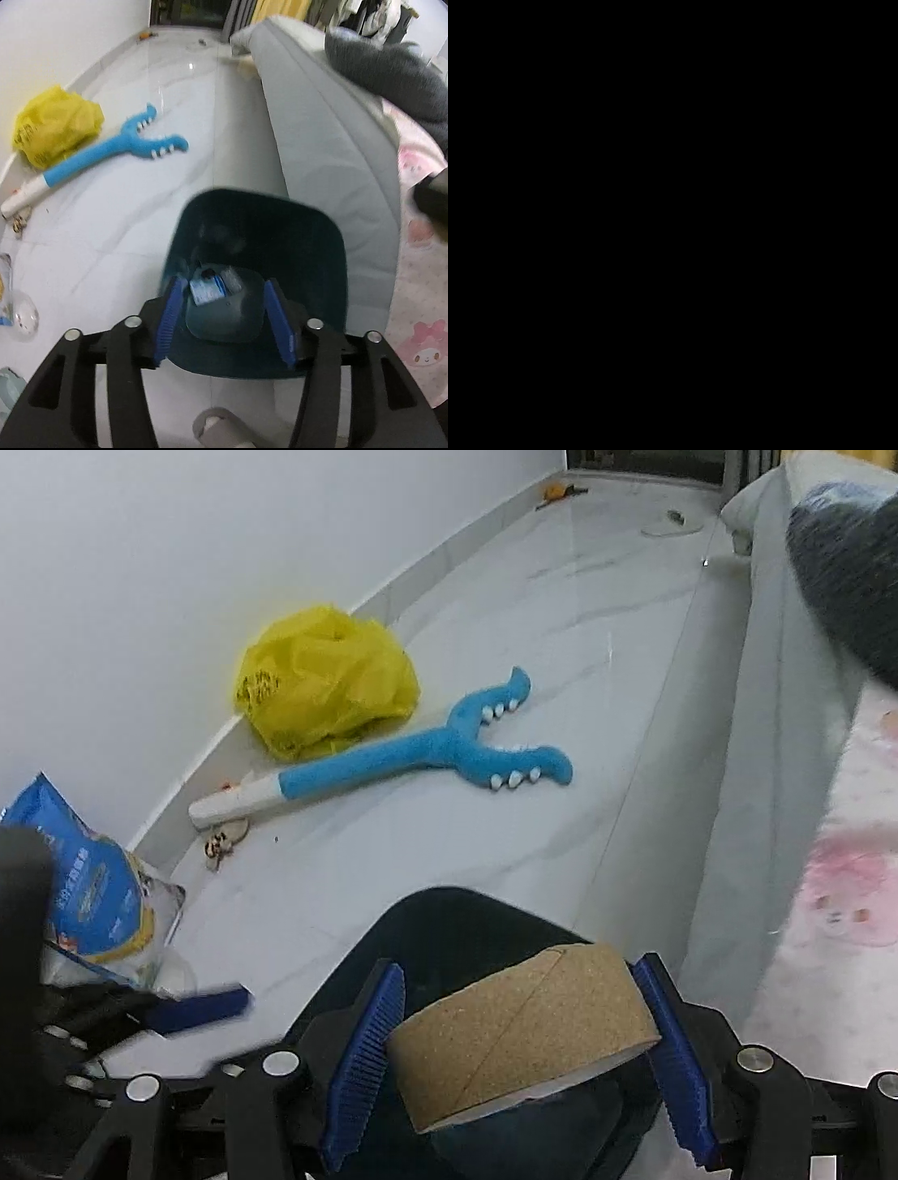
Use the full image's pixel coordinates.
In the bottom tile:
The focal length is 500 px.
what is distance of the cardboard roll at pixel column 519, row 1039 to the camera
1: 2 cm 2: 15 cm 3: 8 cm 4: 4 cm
3: 8 cm

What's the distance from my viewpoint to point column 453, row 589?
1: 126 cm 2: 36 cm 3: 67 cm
1: 126 cm

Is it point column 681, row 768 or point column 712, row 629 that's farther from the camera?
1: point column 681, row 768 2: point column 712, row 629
2: point column 712, row 629

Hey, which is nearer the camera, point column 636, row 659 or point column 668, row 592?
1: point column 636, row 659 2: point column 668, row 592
1: point column 636, row 659

